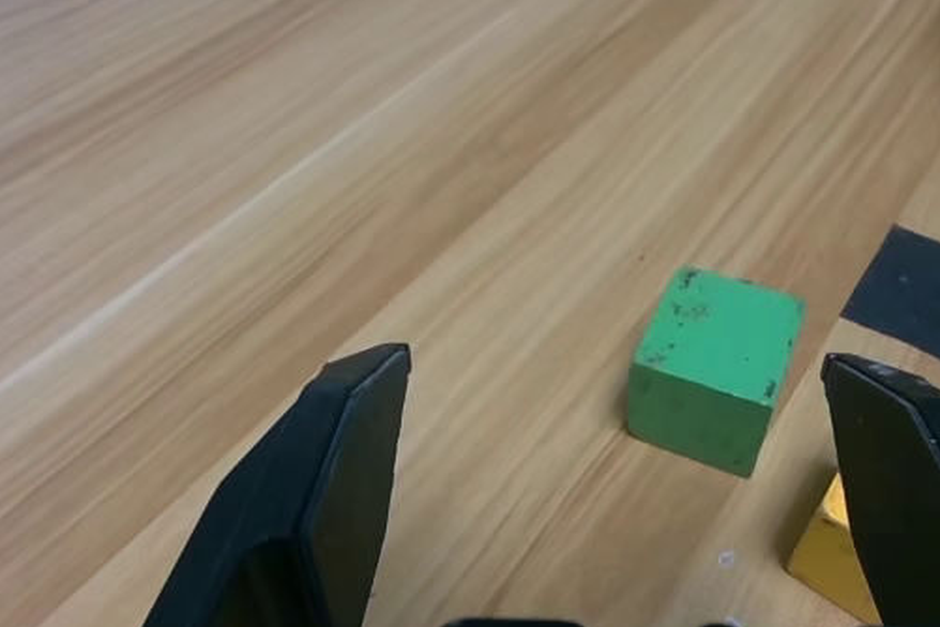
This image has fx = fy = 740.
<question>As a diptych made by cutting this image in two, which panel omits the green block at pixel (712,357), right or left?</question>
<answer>Left.</answer>
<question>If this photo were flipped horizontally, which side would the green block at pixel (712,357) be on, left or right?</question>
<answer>Left.</answer>
